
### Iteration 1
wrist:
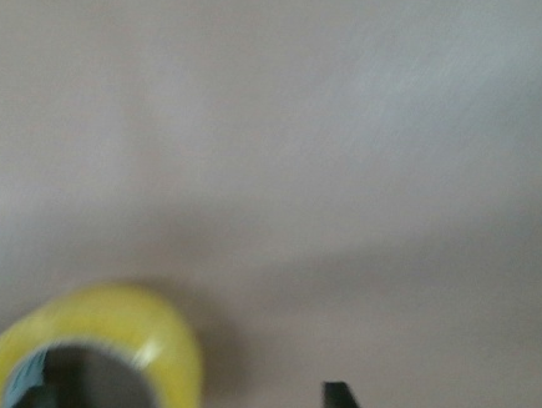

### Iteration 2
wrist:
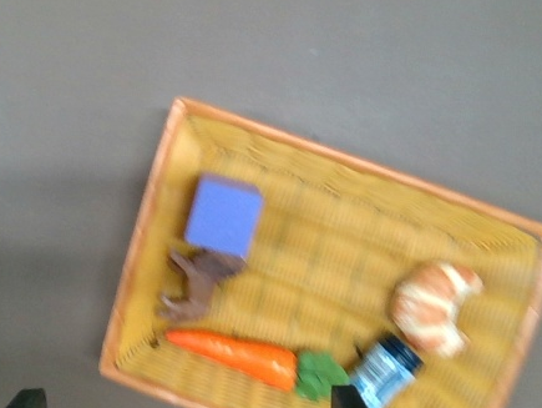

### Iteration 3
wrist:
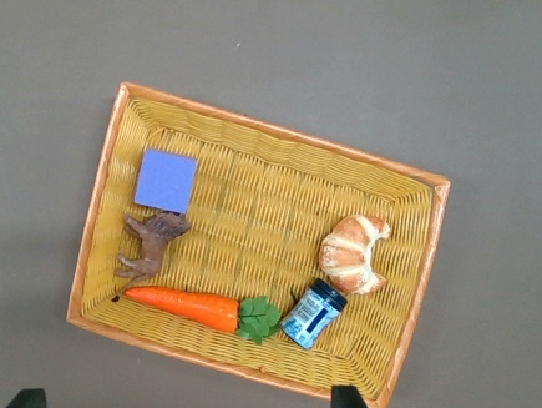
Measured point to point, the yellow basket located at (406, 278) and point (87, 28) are 48.4 cm apart.
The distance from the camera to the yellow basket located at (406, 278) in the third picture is 57.7 cm.
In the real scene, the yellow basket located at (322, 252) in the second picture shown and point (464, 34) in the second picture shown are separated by 26.3 cm, point to point.
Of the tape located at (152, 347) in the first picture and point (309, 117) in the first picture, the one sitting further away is point (309, 117) in the first picture.
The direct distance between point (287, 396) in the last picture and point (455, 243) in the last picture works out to 28.7 cm.
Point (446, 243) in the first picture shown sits 26.3 cm from the camera.
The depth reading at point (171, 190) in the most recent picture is 52.3 cm.
